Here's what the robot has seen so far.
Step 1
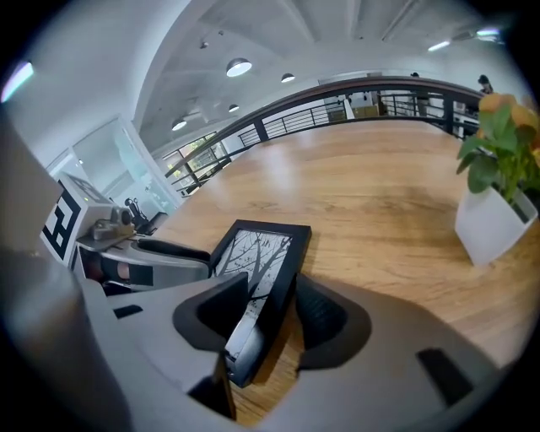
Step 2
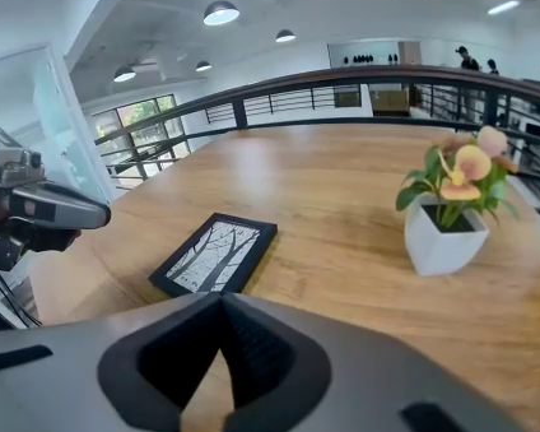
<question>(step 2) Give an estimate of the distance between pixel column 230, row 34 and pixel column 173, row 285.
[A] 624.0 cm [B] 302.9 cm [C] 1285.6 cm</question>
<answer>[A]</answer>
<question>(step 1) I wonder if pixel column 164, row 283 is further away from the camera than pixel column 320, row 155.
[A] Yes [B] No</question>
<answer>[B]</answer>
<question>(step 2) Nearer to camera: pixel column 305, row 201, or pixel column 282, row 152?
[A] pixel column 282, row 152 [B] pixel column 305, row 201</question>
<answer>[B]</answer>
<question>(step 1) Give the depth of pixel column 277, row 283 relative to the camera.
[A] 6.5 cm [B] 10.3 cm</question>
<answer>[B]</answer>
